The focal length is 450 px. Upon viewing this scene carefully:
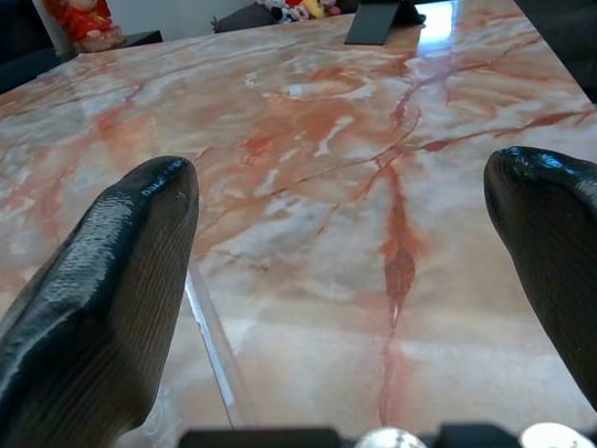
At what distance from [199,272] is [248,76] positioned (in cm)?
38.2

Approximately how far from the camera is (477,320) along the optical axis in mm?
201

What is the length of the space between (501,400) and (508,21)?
1.831 feet

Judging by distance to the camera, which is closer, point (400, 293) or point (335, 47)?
point (400, 293)

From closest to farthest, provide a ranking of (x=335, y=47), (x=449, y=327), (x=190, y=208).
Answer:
(x=190, y=208), (x=449, y=327), (x=335, y=47)

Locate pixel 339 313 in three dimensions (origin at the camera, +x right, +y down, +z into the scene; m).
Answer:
(0.020, 0.043, 0.219)

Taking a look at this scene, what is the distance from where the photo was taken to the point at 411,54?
529mm

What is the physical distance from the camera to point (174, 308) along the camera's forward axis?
0.281 feet

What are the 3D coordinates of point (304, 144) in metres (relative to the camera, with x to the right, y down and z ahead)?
(0.004, -0.067, 0.377)

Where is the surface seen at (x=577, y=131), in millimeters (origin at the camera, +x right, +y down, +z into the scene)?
(199, -66, 318)

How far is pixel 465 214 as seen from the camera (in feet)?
0.86

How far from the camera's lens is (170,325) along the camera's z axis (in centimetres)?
8.5

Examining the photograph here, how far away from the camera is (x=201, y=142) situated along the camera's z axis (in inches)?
16.60

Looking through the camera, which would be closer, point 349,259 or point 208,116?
point 349,259

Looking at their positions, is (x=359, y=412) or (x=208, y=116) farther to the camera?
(x=208, y=116)

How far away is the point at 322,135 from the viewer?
38.5cm

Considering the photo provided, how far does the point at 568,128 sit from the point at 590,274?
0.995ft

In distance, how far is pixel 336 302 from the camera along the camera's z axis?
0.23 metres

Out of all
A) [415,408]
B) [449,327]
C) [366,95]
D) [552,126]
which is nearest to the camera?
[415,408]

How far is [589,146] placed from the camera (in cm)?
29.8

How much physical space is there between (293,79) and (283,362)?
1.323 feet

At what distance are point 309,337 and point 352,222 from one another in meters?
0.09

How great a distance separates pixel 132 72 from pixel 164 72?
0.259ft
